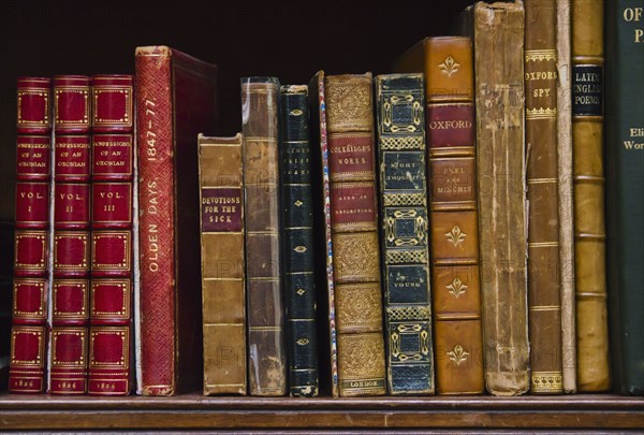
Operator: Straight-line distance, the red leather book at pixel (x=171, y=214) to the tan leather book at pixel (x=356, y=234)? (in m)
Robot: 0.103 meters
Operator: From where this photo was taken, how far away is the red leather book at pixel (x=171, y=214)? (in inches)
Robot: 29.5 inches
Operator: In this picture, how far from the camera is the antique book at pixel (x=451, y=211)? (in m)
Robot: 0.747 meters
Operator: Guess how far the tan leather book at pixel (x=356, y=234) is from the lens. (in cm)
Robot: 74.6 centimeters
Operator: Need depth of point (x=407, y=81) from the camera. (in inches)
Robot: 29.4 inches
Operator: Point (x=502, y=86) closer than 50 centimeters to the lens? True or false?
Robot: false
